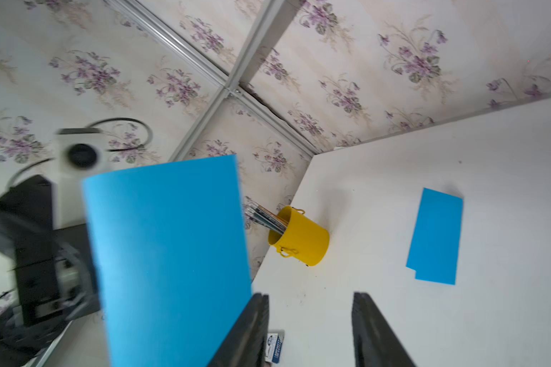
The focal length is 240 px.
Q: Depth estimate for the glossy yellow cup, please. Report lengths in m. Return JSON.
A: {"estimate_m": 0.533}
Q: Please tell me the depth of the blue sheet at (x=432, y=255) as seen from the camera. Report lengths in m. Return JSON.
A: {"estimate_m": 0.335}
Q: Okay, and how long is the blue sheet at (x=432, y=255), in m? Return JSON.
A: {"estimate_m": 0.121}
